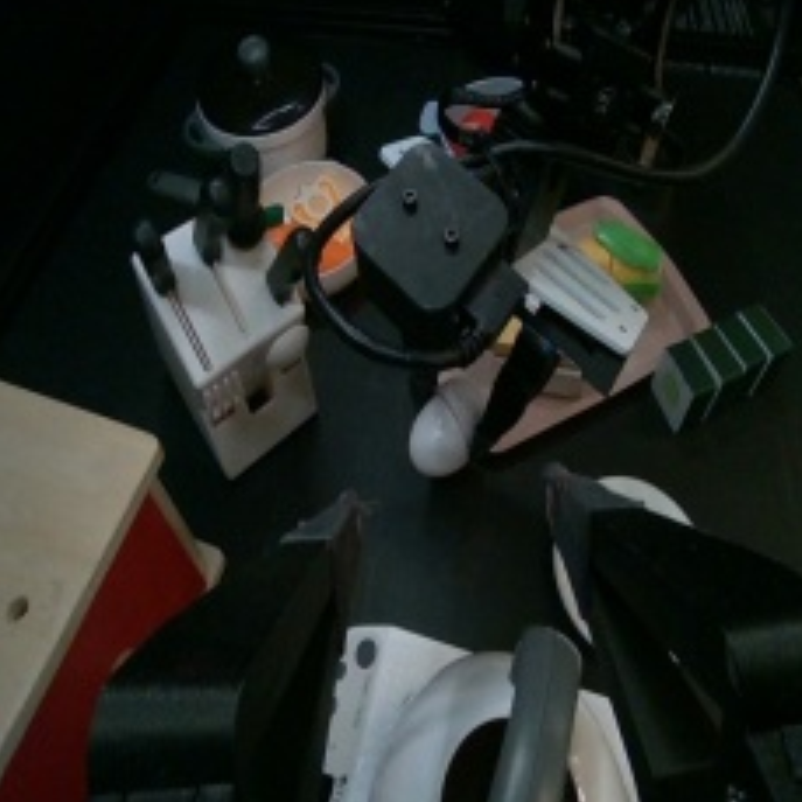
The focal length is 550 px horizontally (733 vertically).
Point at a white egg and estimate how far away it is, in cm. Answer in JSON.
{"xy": [443, 432], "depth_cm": 36.0}
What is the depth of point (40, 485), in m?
0.24
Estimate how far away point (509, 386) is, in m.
0.30
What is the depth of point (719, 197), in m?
0.56
